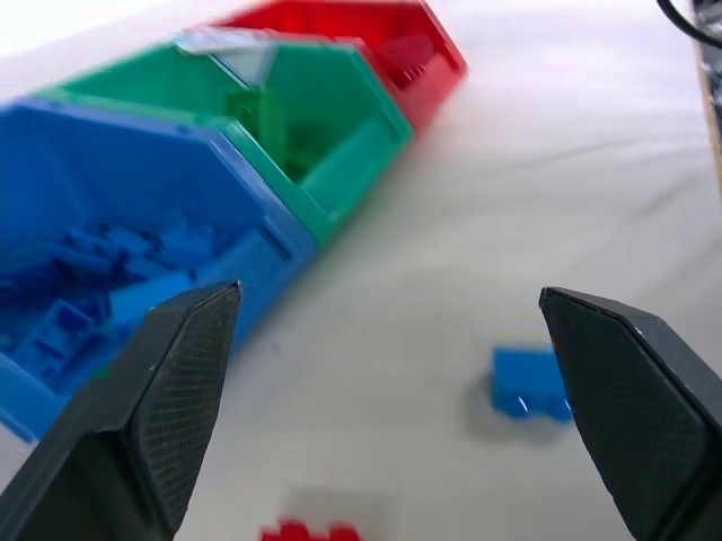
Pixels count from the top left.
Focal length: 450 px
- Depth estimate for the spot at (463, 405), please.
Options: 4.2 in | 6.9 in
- 6.9 in
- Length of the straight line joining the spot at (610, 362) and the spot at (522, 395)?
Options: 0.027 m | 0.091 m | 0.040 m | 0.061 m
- 0.091 m
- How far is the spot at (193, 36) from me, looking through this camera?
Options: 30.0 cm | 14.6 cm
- 30.0 cm
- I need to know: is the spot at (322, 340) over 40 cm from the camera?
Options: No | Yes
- No
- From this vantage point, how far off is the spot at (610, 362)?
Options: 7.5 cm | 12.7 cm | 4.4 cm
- 7.5 cm
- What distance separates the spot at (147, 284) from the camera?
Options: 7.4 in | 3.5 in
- 7.4 in
